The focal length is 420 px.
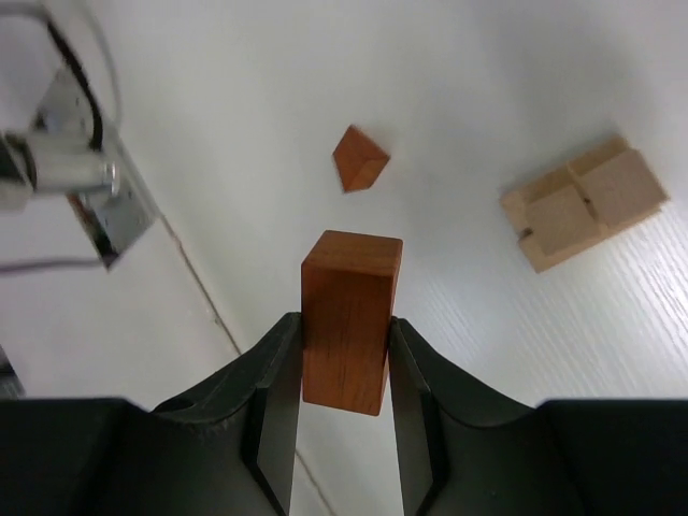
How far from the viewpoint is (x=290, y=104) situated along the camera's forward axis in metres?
0.34

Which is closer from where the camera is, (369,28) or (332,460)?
(369,28)

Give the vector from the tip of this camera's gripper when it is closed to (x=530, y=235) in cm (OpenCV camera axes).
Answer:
(11.6, -3.9, 11.8)

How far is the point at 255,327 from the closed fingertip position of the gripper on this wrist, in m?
0.29

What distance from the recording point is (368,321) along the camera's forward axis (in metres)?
0.13

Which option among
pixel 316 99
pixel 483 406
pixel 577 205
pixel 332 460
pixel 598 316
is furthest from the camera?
pixel 332 460

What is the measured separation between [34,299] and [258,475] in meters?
0.70

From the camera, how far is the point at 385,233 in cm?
32.8

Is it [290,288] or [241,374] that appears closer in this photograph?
[241,374]

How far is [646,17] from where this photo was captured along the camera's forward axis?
0.22 m

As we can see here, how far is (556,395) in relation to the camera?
29.6 cm

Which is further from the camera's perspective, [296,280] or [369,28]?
[296,280]

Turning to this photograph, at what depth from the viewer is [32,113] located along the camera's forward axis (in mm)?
500

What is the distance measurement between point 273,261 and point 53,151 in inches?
9.63

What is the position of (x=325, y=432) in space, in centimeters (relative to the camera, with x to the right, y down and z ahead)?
(-2.6, 16.5, 41.1)

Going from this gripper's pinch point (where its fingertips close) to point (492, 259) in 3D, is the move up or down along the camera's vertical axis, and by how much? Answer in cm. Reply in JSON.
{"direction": "up", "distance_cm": 2.4}

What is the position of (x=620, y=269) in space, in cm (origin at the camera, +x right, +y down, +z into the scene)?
(16.6, 0.4, 25.8)

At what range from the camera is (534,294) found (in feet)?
0.94

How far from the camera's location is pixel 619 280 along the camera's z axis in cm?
26.0

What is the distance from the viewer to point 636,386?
0.27 meters

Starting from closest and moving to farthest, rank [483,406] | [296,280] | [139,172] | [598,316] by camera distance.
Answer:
[483,406] → [598,316] → [296,280] → [139,172]

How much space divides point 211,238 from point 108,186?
0.14 m

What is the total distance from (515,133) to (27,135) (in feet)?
1.44

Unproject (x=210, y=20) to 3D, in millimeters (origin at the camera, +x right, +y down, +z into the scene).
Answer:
(-121, -207, 357)

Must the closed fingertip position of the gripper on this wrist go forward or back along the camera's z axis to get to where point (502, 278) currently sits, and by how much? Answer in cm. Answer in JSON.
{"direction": "forward", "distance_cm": 14.5}

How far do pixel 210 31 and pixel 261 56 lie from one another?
60 millimetres

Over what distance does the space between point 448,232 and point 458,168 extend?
4.6cm
